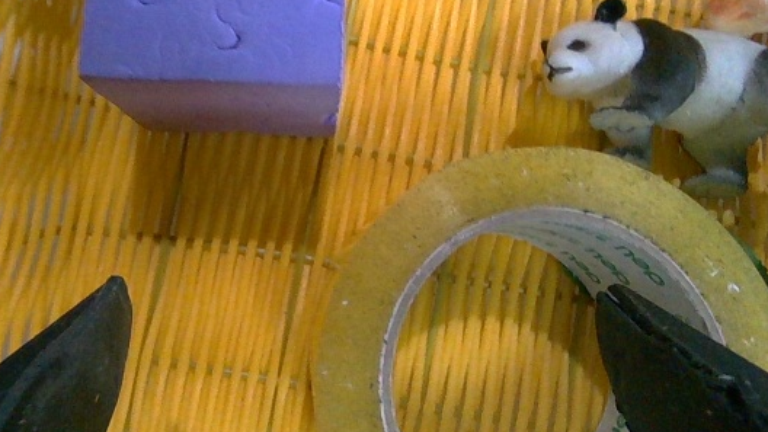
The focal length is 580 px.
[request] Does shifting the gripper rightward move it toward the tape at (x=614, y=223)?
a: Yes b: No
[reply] a
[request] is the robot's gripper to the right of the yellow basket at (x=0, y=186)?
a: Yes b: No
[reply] a
